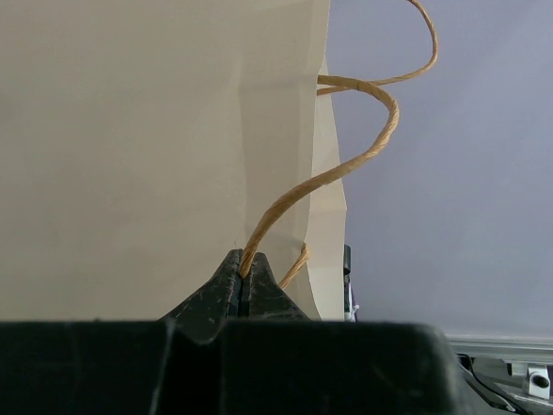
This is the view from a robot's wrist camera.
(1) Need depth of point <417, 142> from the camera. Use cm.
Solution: ~78.2 cm
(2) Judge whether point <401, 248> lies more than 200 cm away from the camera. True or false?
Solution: false
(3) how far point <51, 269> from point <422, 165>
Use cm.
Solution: ~76.2 cm
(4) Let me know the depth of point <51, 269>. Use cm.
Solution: ~15.2 cm
